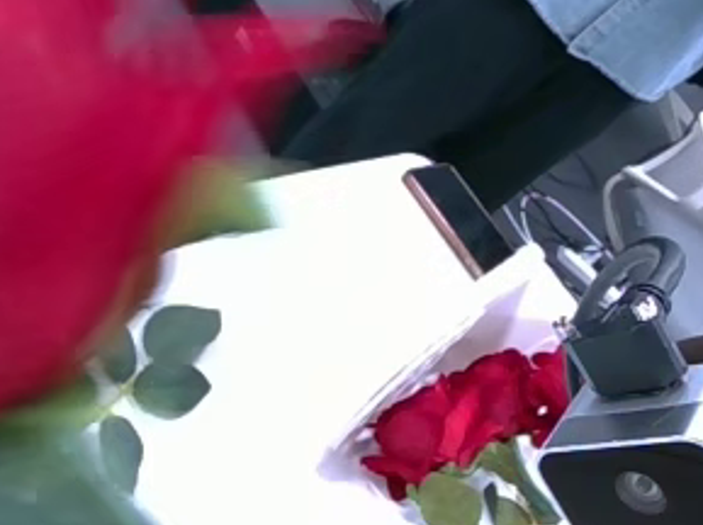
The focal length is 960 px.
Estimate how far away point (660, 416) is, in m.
0.173
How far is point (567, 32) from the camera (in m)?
1.209
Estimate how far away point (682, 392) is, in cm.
17.5
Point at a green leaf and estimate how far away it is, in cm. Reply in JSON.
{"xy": [154, 390], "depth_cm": 57.9}
